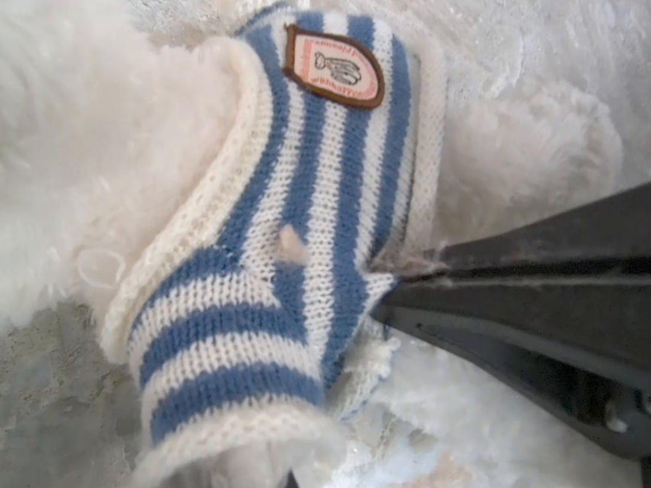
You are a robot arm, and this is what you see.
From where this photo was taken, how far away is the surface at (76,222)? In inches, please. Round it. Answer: 3
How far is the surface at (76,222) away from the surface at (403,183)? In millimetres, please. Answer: 97
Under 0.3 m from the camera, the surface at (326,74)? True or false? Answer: True.
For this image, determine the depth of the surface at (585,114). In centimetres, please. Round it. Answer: 15
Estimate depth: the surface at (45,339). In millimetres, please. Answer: 142
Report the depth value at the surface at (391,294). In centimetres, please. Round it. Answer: 12
